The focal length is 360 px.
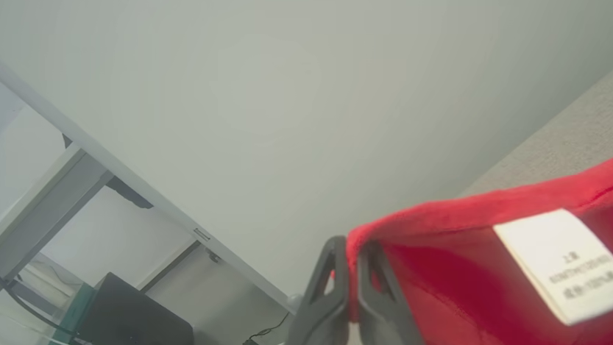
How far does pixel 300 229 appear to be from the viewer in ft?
2.45

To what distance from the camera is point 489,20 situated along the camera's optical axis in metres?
0.63

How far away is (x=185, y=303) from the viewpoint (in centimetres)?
196.4

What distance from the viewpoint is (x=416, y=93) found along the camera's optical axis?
2.190 ft

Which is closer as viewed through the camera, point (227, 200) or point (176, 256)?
point (227, 200)

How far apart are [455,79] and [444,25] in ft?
0.32

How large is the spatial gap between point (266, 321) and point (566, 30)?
4.206ft

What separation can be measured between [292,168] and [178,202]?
0.717 feet

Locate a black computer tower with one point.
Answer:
(134, 341)

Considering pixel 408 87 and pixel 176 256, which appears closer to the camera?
pixel 408 87

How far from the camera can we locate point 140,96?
64.1cm

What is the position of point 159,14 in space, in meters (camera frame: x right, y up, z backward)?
(-0.222, 0.241, -0.601)

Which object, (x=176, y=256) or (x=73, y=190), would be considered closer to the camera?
(x=73, y=190)

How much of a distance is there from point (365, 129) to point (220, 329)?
1.23 meters

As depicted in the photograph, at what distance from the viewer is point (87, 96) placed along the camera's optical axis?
63.5 centimetres

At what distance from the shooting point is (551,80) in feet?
2.21

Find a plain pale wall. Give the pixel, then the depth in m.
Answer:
[242, 51], 0.627 m

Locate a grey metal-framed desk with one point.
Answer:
[27, 219]

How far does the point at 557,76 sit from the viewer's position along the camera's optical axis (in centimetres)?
67.1

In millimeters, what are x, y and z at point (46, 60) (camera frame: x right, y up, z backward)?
(-395, 170, -612)
